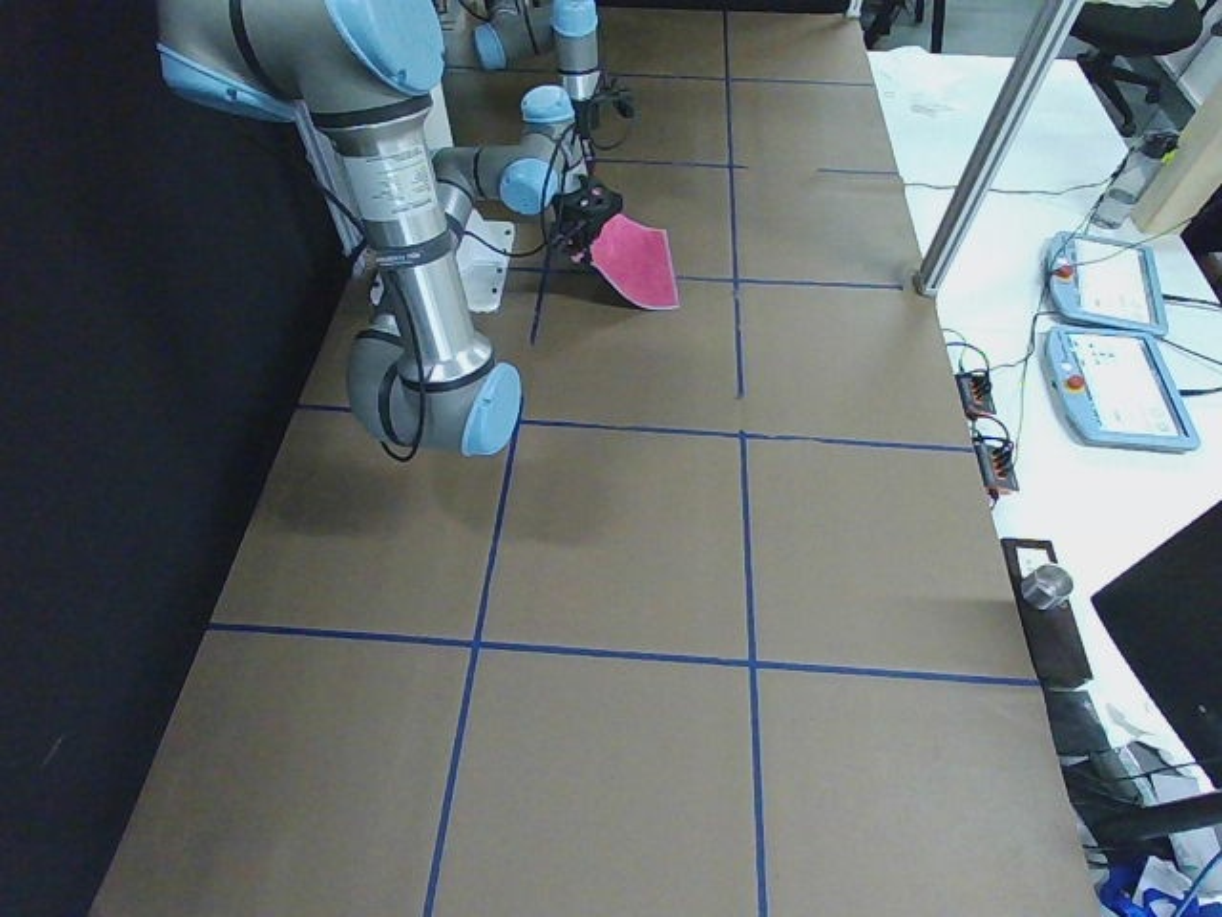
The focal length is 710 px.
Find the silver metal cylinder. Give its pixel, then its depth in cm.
(1047, 585), 108.3 cm
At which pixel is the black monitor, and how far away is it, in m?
(1165, 612), 0.881 m
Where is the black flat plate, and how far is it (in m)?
(1054, 639), 1.064 m
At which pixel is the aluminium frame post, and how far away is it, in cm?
(1047, 31), 101.9 cm
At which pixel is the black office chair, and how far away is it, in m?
(1137, 31), 2.970 m
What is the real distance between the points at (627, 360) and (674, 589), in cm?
46.9
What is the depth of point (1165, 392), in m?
1.384
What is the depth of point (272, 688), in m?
0.984
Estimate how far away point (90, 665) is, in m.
0.932
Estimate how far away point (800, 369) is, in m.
1.323
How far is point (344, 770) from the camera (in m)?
0.925
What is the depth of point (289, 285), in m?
1.402
